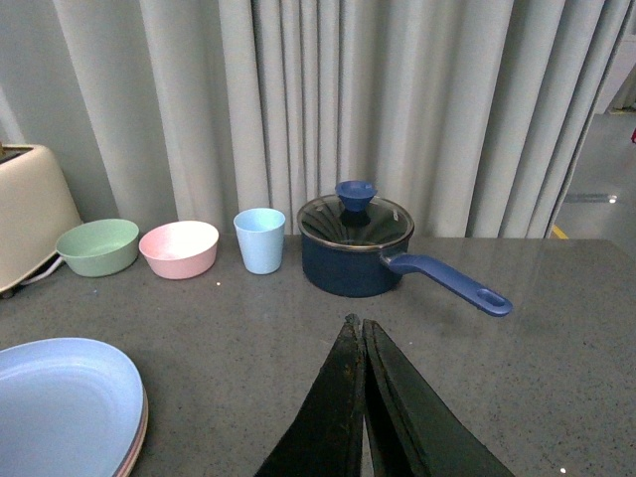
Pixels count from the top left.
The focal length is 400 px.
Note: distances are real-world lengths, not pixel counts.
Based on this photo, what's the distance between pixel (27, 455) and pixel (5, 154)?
457 mm

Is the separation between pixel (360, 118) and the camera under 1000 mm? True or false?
true

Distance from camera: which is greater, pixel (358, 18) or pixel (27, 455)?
pixel (358, 18)

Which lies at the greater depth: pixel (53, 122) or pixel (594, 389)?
pixel (53, 122)

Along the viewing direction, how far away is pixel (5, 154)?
587 mm

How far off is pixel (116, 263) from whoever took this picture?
599 mm

